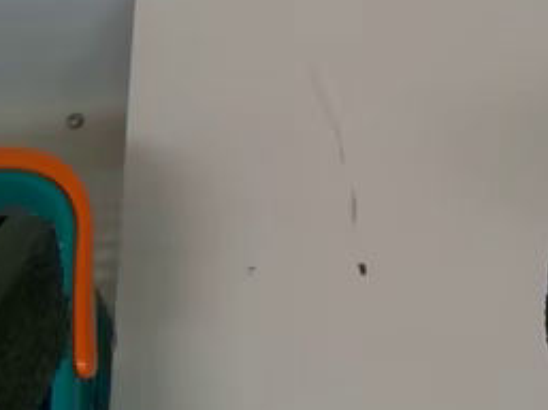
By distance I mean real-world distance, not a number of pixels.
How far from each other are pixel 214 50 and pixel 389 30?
0.106m

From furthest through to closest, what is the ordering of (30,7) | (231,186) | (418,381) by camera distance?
(30,7)
(231,186)
(418,381)

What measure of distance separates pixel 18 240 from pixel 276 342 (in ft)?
1.040

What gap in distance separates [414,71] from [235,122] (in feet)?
0.356

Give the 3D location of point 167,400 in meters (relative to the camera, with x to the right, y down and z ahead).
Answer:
(-0.050, 0.094, 0.416)

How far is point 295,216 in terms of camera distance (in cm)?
44.9

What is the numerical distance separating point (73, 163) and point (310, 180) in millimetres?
252

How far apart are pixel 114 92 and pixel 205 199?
230 millimetres

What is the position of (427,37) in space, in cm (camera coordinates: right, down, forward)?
(9.2, -10.1, 48.9)

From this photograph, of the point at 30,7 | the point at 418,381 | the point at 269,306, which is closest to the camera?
the point at 418,381

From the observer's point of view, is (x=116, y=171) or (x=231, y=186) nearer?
(x=231, y=186)

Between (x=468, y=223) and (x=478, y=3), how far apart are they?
0.148 m

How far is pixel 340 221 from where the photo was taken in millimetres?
445

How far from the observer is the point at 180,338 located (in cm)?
42.9

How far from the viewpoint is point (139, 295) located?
1.447ft

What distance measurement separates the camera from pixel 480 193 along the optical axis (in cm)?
44.2

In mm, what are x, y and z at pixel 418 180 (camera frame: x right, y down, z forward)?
(79, -13, 450)

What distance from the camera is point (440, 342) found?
0.410 m

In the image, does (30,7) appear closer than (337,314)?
No

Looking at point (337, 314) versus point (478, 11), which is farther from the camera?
point (478, 11)

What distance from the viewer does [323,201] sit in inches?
17.75

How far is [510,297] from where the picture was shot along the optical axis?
415mm

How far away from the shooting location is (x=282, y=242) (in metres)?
0.444
